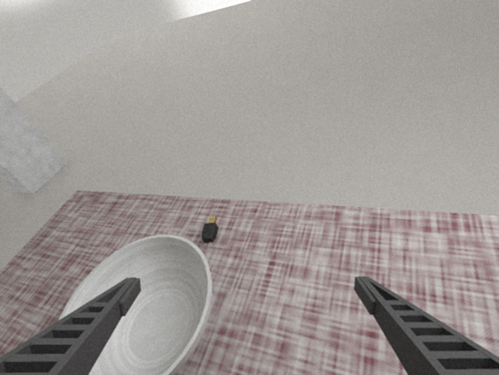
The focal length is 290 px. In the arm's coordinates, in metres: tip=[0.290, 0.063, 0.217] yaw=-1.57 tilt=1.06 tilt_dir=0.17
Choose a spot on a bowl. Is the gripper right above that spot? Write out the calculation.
Bowl: at (154, 308)
Going straight down, the gripper lands at: (299, 369)
Offset right in the image ≈ -0.133 m
Offset up in the image ≈ 0.063 m
Image right, in the arm's axes = (cos(yaw), sin(yaw)) = (cos(-1.57), sin(-1.57)) = (0.001, -1.000)
Image up, in the arm's axes = (-sin(yaw), cos(yaw)) = (1.000, 0.001)
Move = offset right × image right + offset up × image up = -0.133 × (0.001, -1.000) + 0.063 × (1.000, 0.001) = (0.063, 0.133) m
Goal = tip + move = (0.290, 0.063) + (0.063, 0.133) = (0.353, 0.196) m
Distance to move = √(0.063² + 0.133²) = 0.147 m
Lined up (within 0.02 m)? 0.147 ≥ 0.02, so no
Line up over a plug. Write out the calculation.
Plug: at (210, 230)
Going straight down, the gripper lands at: (299, 369)
Offset right in the image ≈ -0.080 m
Offset up in the image ≈ 0.141 m
Image right, in the arm's axes = (cos(yaw), sin(yaw)) = (cos(-1.57), sin(-1.57)) = (0.001, -1.000)
Image up, in the arm's axes = (-sin(yaw), cos(yaw)) = (1.000, 0.001)
Move = offset right × image right + offset up × image up = -0.080 × (0.001, -1.000) + 0.141 × (1.000, 0.001) = (0.141, 0.080) m
Goal = tip + move = (0.290, 0.063) + (0.141, 0.080) = (0.431, 0.143) m
Distance to move = √(0.141² + 0.080²) = 0.162 m
Lined up to begin with (within 0.02 m)? 0.162 ≥ 0.02, so no
